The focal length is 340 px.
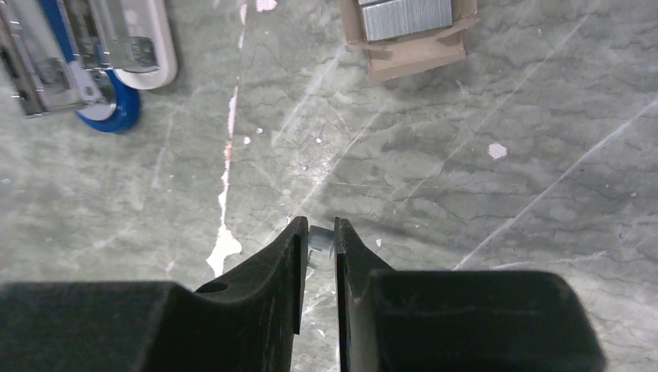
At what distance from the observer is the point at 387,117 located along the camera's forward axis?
0.143 metres

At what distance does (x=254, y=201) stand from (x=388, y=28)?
104mm

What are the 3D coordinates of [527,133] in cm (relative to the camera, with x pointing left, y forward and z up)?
(-7.6, 13.3, 2.0)

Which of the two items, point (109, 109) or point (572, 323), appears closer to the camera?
point (572, 323)

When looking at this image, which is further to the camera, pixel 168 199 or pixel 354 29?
pixel 168 199

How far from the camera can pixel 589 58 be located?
119mm

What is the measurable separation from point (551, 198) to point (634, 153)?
0.106 feet

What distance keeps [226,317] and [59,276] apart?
0.269 m

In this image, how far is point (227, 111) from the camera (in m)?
0.159

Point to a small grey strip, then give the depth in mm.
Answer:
[319, 238], 173 mm

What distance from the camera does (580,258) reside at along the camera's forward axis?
147 millimetres

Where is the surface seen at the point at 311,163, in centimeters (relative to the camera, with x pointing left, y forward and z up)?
(1.1, 15.9, 1.0)

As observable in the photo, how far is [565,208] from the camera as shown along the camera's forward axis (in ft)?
0.461

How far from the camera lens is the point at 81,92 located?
0.149 m

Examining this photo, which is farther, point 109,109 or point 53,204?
point 53,204

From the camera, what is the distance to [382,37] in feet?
0.411

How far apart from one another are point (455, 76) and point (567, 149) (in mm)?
53

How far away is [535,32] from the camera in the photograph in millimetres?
119
